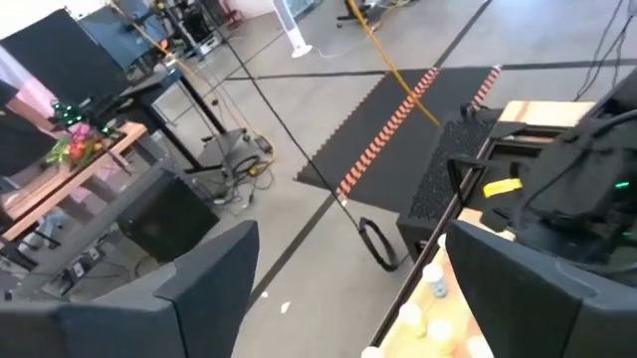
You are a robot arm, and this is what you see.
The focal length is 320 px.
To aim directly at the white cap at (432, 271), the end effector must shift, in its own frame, down.
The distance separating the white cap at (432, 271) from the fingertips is 41.6cm.
